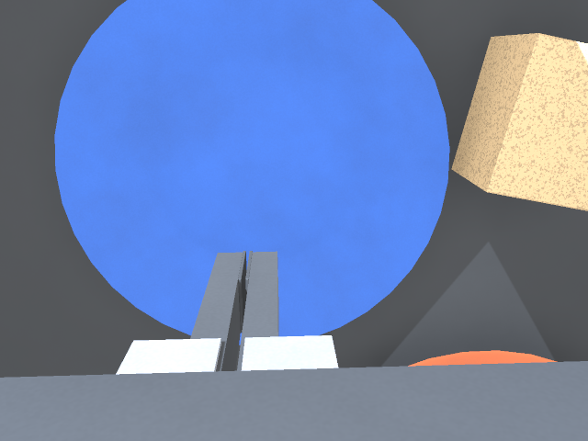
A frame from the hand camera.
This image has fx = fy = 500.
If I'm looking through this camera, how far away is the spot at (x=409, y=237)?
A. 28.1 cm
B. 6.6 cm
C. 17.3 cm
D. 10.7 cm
A.
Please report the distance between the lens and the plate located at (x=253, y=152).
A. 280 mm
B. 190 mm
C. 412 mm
A.
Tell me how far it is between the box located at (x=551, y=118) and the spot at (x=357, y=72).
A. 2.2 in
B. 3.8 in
B.
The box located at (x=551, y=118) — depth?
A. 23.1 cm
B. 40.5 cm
A.
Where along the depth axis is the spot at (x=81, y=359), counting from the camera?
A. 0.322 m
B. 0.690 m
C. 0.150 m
A.
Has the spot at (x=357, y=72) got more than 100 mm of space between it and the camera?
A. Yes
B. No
A.
